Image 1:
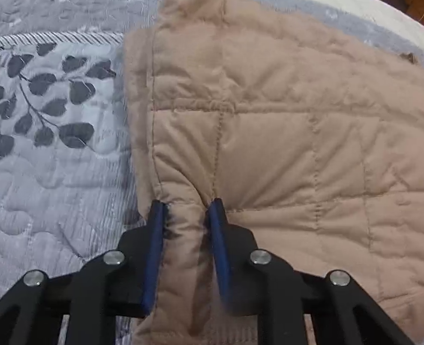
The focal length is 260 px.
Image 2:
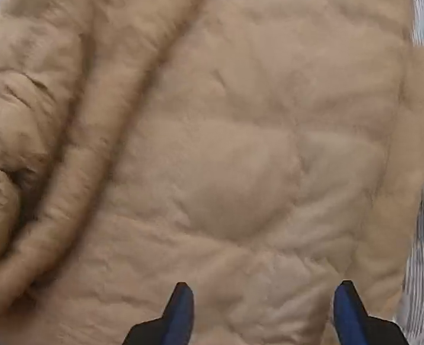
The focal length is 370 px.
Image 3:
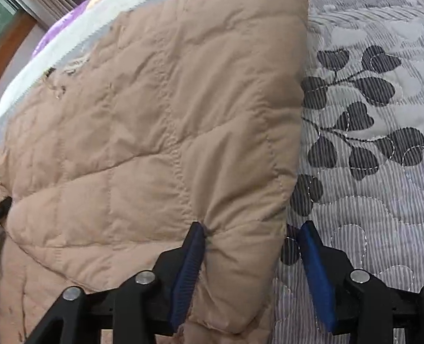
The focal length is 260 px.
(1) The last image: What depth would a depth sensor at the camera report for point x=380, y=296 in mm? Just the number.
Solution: 58
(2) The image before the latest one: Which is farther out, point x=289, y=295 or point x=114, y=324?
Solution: point x=114, y=324
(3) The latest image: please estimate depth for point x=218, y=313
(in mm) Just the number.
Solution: 97
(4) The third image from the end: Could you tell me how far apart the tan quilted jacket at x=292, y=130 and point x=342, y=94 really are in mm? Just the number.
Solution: 67
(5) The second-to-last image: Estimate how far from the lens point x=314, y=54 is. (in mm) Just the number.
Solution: 155
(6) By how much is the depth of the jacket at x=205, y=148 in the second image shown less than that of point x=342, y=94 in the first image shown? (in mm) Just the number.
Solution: 29
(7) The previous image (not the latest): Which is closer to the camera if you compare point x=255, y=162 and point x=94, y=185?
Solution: point x=255, y=162
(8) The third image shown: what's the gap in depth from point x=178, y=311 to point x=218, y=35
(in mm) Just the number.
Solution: 61
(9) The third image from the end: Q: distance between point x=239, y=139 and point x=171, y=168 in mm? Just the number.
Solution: 44
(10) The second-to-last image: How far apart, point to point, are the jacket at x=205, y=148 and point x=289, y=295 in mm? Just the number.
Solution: 71
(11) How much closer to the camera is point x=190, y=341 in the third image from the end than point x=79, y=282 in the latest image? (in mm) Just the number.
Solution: 24
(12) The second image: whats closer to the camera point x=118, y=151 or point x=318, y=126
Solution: point x=318, y=126
